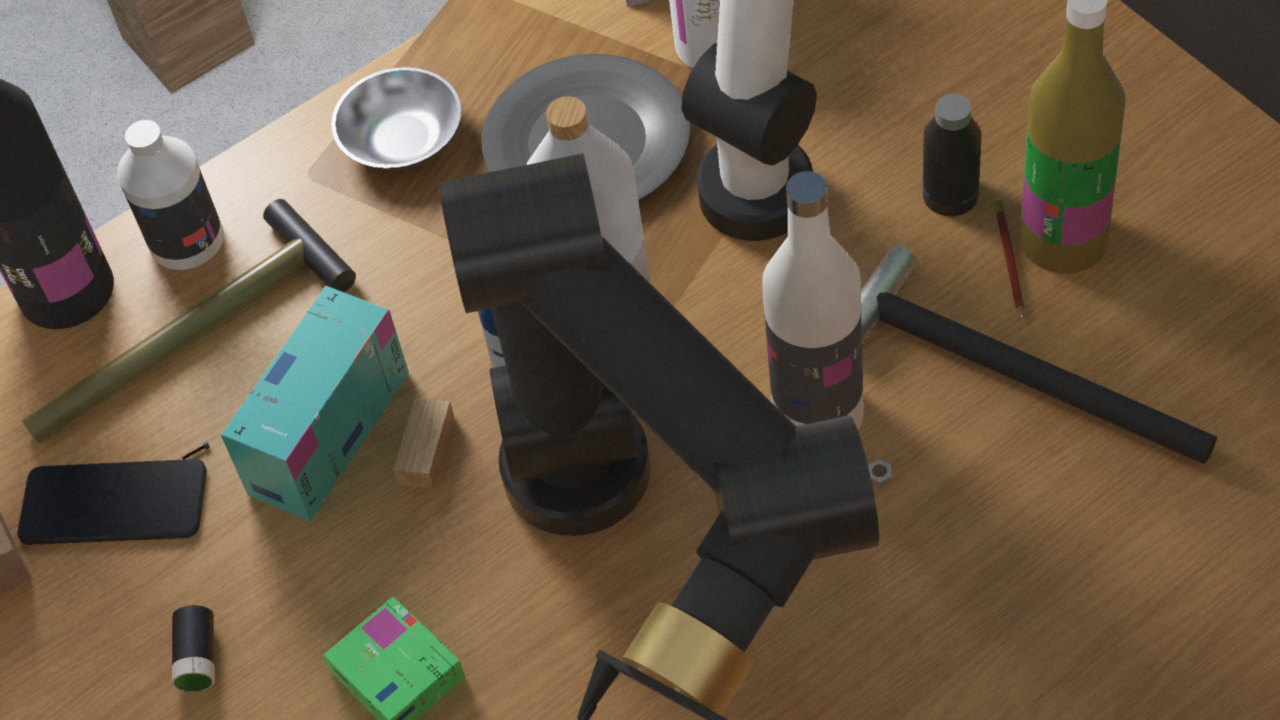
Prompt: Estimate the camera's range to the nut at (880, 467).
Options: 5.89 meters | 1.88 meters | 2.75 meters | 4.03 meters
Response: 1.88 meters

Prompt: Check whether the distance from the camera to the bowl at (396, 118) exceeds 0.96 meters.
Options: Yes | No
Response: Yes

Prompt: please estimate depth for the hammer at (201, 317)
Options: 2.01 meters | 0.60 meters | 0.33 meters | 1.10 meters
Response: 2.01 meters

